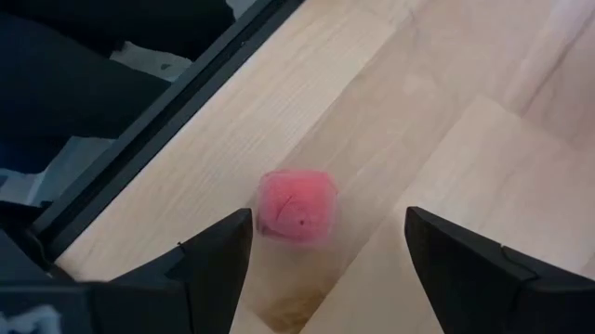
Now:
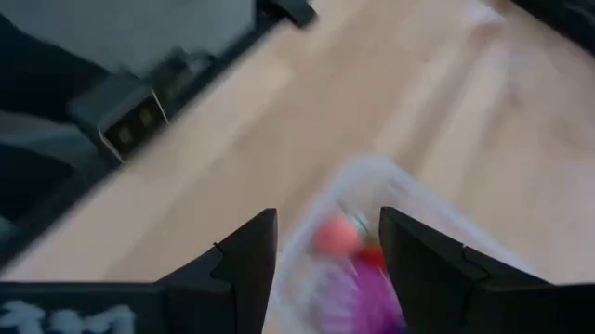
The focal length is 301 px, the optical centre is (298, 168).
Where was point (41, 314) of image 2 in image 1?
on the gripper
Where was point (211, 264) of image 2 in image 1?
on the gripper
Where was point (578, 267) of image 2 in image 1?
out of view
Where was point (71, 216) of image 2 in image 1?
[281, 24]
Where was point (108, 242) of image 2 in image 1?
[335, 54]
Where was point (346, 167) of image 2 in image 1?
out of view
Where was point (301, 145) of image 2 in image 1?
out of view
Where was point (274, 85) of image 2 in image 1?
out of view
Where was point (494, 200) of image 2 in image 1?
out of view
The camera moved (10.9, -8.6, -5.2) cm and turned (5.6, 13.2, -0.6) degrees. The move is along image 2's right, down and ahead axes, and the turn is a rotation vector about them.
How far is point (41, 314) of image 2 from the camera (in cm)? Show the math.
Match in image 1: it moves with the camera, so can't triangulate
Depth ~ 3.5 cm
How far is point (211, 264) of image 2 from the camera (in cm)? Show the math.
Match in image 1: it moves with the camera, so can't triangulate
Depth ~ 6.4 cm
